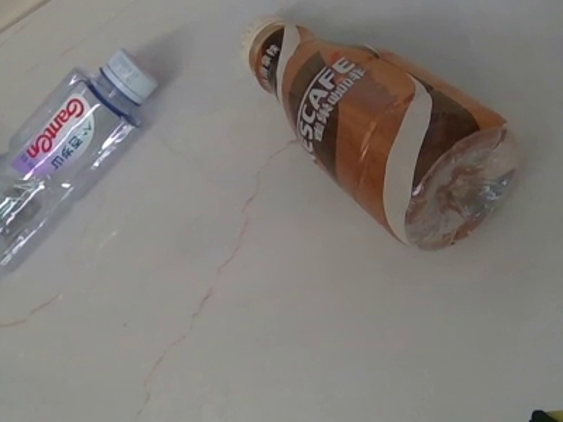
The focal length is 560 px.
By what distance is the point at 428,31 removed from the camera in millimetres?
285

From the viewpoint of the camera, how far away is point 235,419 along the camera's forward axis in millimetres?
262

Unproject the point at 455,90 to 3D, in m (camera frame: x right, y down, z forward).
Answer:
(0.065, -0.045, 0.214)

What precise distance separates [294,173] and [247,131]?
46 millimetres

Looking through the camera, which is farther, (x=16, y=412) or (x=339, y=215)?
(x=16, y=412)

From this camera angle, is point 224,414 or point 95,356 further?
point 95,356

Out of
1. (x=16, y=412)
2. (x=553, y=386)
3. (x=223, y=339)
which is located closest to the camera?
(x=553, y=386)

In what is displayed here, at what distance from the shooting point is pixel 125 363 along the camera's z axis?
0.31 metres

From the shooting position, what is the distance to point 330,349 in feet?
0.83

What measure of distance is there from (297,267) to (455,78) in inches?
4.63

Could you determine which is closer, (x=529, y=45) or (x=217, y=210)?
(x=529, y=45)

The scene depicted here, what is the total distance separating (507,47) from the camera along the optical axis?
0.857 feet

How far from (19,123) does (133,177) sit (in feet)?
0.52

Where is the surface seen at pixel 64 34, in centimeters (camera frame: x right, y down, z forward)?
(-18.0, -14.6, 45.4)

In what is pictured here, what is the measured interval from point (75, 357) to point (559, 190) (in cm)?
27.5

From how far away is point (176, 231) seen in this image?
322 mm

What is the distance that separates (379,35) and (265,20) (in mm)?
61

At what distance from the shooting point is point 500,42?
26.4 cm

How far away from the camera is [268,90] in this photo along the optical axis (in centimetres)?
29.6

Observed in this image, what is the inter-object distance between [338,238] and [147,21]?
23.7 cm

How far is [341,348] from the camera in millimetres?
250

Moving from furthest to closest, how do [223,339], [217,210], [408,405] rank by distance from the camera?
1. [217,210]
2. [223,339]
3. [408,405]

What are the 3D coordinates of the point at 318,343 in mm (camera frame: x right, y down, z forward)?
(17, 62, 256)
